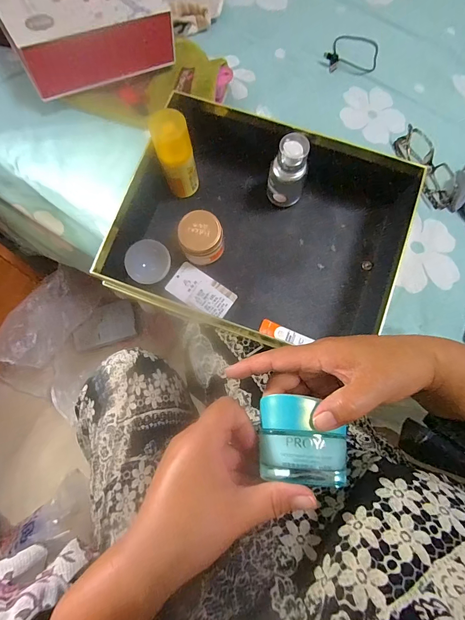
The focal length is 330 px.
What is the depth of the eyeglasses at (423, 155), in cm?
49.3
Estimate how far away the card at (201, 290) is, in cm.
45.3
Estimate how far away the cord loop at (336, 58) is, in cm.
56.9
